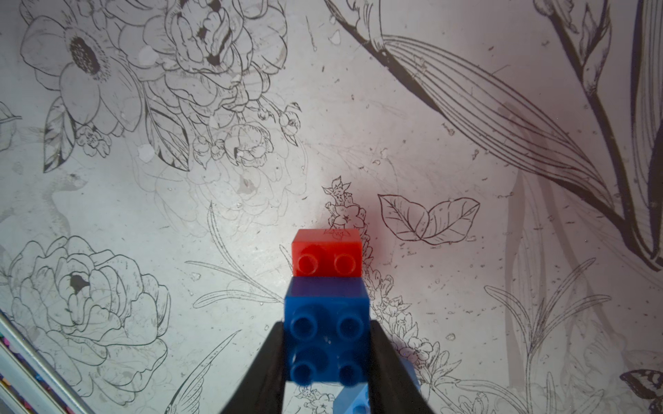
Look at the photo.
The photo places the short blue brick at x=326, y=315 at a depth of 8.3 centimetres.
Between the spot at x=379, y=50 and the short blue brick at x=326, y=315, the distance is 14.0 centimetres.
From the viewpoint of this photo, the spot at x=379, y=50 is 14.1 centimetres away.
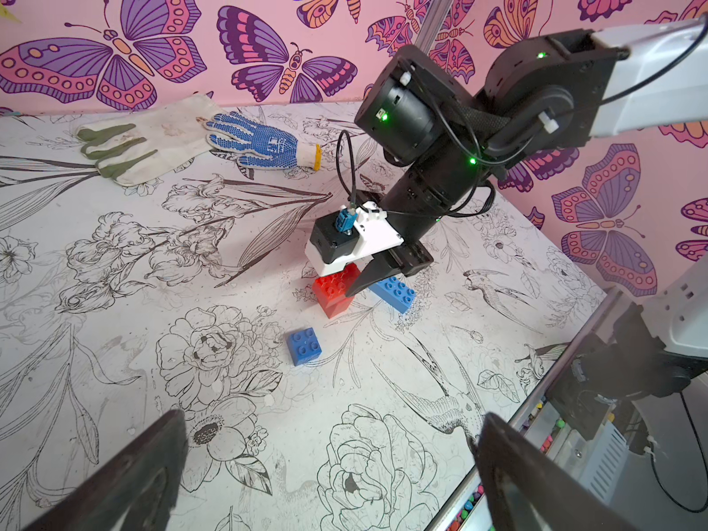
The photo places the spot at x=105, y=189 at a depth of 39.6 centimetres.
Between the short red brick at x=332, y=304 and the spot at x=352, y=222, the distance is 15.6 centimetres.
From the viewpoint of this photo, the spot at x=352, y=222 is 24.6 centimetres away.
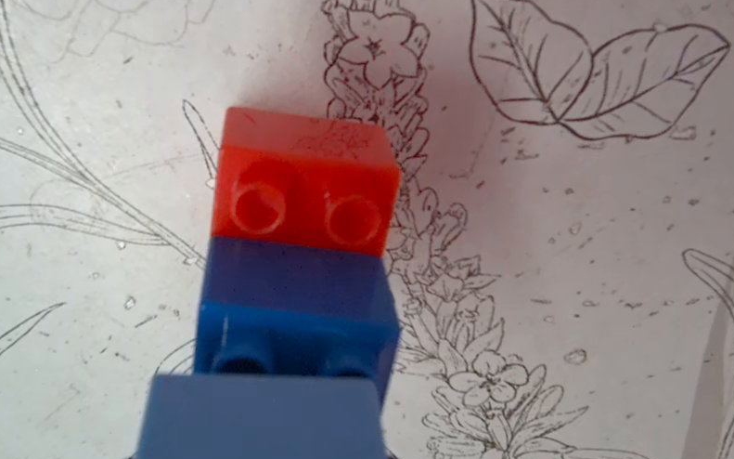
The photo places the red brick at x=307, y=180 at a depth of 10.8 centimetres.
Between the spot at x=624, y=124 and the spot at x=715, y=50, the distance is 2.6 centimetres.
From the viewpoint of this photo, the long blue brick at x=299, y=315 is 9.9 centimetres away.
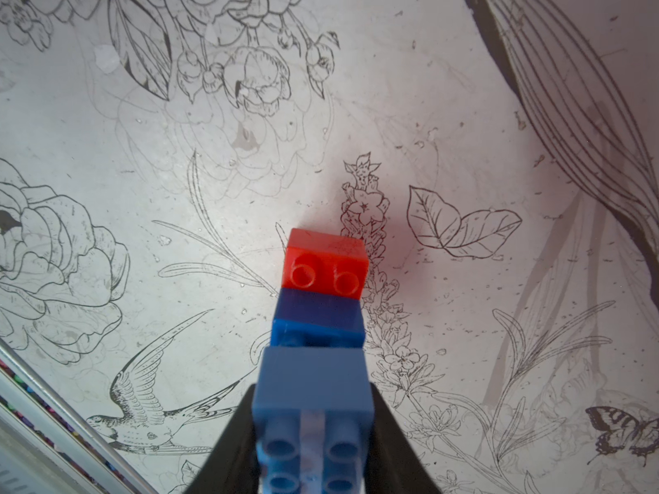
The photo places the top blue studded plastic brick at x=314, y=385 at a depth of 7.7 centimetres.
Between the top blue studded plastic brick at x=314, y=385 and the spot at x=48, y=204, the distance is 18.3 centimetres.
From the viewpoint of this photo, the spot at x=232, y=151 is 14.2 centimetres away.
